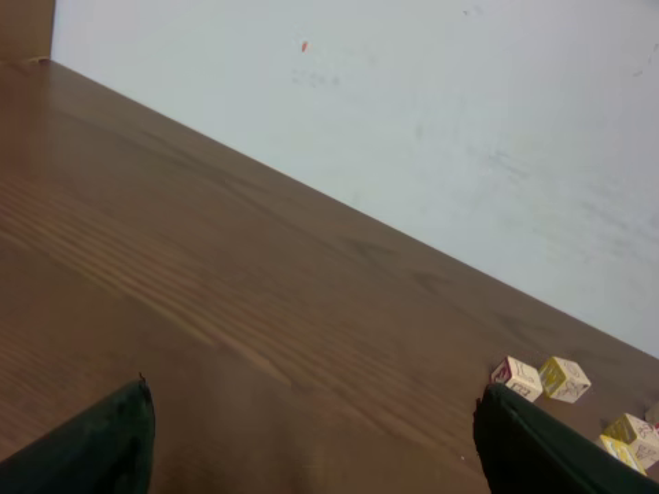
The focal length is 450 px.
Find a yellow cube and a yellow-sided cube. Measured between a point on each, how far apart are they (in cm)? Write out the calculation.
Yellow cube: pixel (629, 430), depth ≈ 38.6 cm
Yellow-sided cube: pixel (564, 379), depth ≈ 41.6 cm
Gap in the image plane ≈ 5.4 cm
Depth gap = 41.6 - 38.6 = 3.0 cm
Straight-line distance = √(gap in the image plane² + depth gap²) = √(5.4² + 3.0²) = 6.2 cm
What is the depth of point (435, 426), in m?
0.341
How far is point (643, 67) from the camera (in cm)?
46.8
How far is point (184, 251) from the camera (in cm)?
39.7
